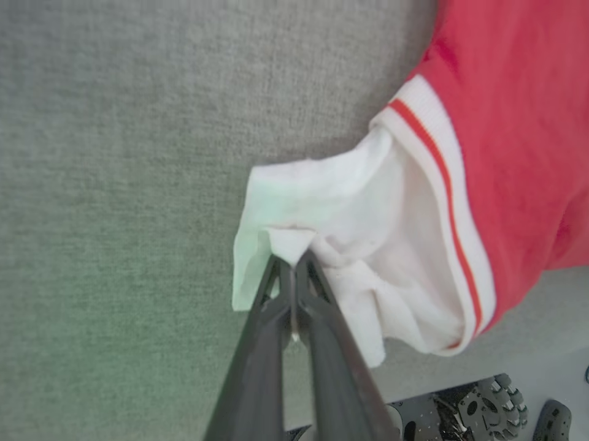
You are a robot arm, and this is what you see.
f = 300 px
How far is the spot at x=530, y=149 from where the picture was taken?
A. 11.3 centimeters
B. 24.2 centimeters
A. 11.3 centimeters
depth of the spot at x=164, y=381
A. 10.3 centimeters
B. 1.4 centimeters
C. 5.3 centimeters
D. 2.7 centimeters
A. 10.3 centimeters
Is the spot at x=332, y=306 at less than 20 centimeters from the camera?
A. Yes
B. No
A. Yes
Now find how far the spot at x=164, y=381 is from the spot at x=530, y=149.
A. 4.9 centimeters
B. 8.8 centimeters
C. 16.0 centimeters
C. 16.0 centimeters
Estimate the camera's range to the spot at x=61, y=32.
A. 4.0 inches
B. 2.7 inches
B. 2.7 inches
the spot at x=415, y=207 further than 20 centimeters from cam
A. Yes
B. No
B. No
